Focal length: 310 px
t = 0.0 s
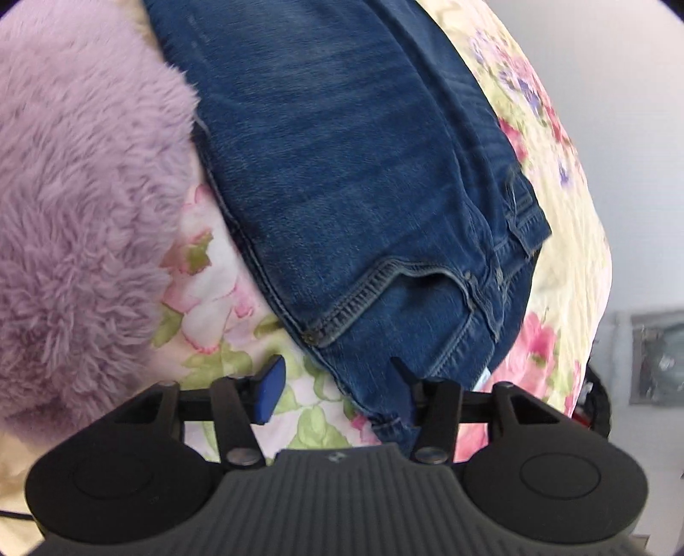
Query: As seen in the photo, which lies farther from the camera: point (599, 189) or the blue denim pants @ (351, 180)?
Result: point (599, 189)
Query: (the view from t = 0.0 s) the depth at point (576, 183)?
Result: ~57.7 centimeters
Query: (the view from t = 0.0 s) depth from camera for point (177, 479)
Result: ~4.7 centimeters
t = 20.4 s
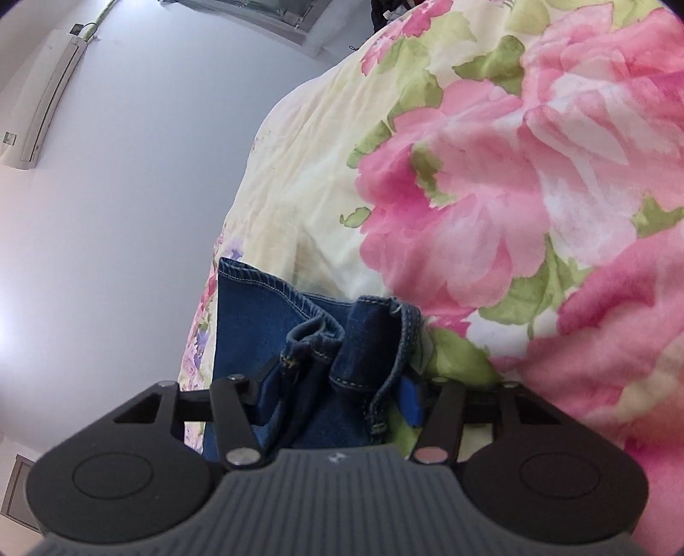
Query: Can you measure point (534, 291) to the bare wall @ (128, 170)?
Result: ~192.4 centimeters
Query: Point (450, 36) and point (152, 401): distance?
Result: ~22.5 centimeters
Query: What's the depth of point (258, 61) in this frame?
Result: ~146.1 centimeters
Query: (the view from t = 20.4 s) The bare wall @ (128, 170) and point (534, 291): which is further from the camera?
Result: the bare wall @ (128, 170)
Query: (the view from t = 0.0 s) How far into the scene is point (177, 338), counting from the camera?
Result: ~13.1 centimeters
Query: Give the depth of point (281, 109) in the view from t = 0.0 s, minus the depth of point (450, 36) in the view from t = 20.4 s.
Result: 4.2 centimeters
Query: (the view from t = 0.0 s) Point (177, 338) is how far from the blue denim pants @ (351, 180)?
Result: ~13.9 centimeters
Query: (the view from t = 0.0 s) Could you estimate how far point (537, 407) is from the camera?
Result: ~7.2 centimeters
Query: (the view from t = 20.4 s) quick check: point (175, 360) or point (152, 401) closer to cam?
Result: point (152, 401)
